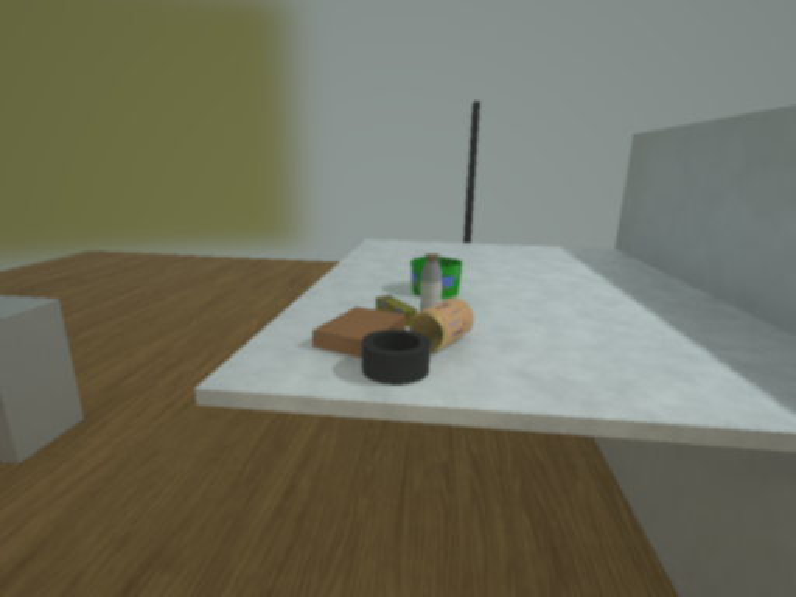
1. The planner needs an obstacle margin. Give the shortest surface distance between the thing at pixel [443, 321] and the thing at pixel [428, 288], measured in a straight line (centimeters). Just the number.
6.4
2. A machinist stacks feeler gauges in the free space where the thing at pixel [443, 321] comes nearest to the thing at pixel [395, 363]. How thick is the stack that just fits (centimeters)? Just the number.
3.3
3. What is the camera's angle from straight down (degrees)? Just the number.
73
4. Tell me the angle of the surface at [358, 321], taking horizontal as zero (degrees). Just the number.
0
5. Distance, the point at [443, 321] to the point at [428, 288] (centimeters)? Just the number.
18.2
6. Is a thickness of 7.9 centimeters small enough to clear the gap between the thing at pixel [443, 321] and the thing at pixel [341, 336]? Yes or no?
no
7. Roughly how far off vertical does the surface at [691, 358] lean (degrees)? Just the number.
90
